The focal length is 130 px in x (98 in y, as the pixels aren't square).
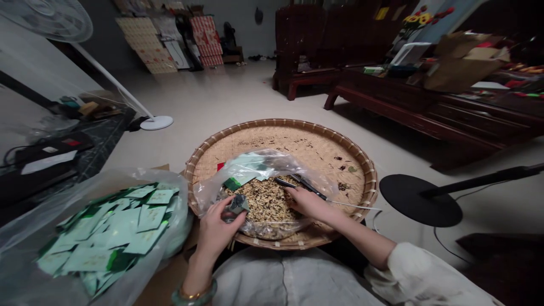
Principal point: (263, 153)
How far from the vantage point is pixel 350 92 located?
137.9 cm

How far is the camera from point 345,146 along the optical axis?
1.852 feet

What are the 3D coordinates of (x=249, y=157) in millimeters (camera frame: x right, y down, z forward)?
(-49, 21, 477)

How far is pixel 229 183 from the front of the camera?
1.427 ft

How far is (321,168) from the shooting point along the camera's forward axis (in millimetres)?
528

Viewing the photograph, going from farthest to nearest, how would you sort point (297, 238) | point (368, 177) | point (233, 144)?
point (233, 144), point (368, 177), point (297, 238)

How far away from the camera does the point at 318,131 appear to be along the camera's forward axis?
66.2 centimetres

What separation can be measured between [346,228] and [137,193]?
2.090 ft

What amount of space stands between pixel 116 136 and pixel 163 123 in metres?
0.51

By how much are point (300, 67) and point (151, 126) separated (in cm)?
202.4

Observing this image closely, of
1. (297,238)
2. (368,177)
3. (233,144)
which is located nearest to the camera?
(297,238)

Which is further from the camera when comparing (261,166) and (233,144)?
(233,144)

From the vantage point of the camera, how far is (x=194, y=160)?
21.94 inches

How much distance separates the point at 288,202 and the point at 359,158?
354mm

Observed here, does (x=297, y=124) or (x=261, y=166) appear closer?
(x=261, y=166)

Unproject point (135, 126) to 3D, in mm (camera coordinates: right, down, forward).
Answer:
(-1529, -413, 1595)

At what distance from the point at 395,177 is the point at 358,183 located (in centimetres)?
86.1

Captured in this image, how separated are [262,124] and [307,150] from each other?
1.007ft

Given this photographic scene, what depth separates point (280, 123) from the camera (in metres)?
0.72

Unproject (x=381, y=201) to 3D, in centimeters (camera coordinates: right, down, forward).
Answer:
(76.4, 41.5, 85.2)

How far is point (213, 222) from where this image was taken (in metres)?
0.26

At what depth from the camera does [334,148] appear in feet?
1.98

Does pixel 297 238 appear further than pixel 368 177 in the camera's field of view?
No
